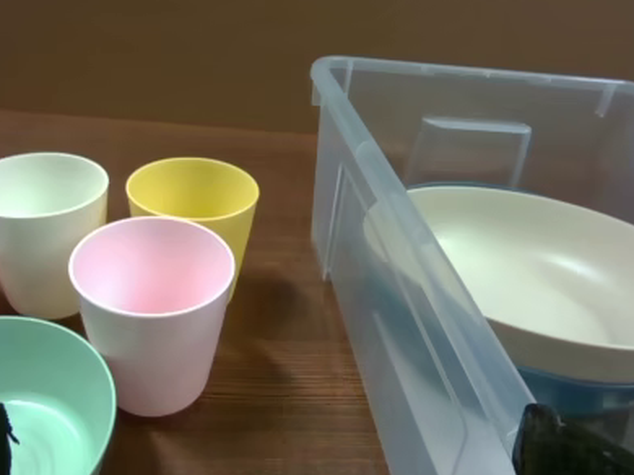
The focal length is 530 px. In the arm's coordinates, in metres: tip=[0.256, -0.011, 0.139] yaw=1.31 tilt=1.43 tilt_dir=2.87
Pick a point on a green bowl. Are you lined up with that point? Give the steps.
Green bowl: at (13, 361)
Spot straight below the gripper: below the image
Error right in the image ≈ -0.114 m
Error up in the image ≈ 0.123 m
Image right, in the arm's axes = (cos(yaw), sin(yaw)) = (cos(1.31), sin(1.31)) = (0.258, 0.966)
Image up, in the arm's axes = (-sin(yaw), cos(yaw)) = (-0.966, 0.258)
Move = error right × image right + error up × image up = -0.114 × (0.258, 0.966) + 0.123 × (-0.966, 0.258) = (-0.148, -0.078) m
Goal = tip + move = (0.256, -0.011) + (-0.148, -0.078) = (0.108, -0.089) m
Length of the move = √((-0.148)² + (-0.078)²) = 0.167 m
Lined up (within 0.02 m)? 0.167 ≥ 0.02, so no
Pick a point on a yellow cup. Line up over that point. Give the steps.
Yellow cup: at (194, 187)
Spot straight below the gripper: below the image
Error right in the image ≈ -0.039 m
Error up in the image ≈ 0.243 m
Image right, in the arm's axes = (cos(yaw), sin(yaw)) = (cos(1.31), sin(1.31)) = (0.258, 0.966)
Image up, in the arm's axes = (-sin(yaw), cos(yaw)) = (-0.966, 0.258)
Move = error right × image right + error up × image up = -0.039 × (0.258, 0.966) + 0.243 × (-0.966, 0.258) = (-0.245, 0.025) m
Goal = tip + move = (0.256, -0.011) + (-0.245, 0.025) = (0.011, 0.014) m
Length of the move = √((-0.245)² + 0.025²) = 0.246 m
Already lined up (within 0.02 m)? 0.246 ≥ 0.02, so no
